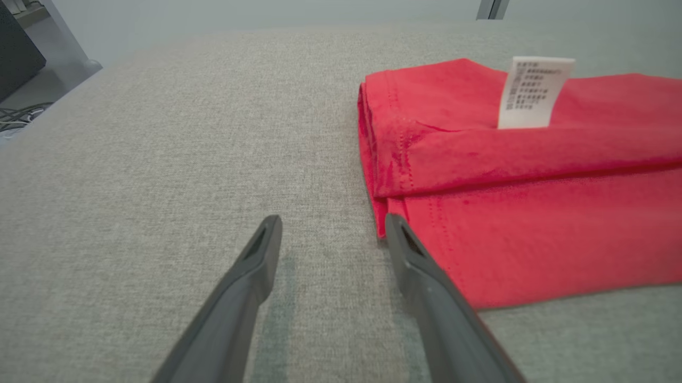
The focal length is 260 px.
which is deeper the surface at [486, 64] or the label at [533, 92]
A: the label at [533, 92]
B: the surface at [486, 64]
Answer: B
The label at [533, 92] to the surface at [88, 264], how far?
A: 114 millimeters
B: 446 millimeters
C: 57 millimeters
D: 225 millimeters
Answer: D
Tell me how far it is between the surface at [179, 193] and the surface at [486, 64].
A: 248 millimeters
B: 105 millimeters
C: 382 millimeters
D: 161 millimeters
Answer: A
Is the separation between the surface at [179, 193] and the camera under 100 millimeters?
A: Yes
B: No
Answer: B
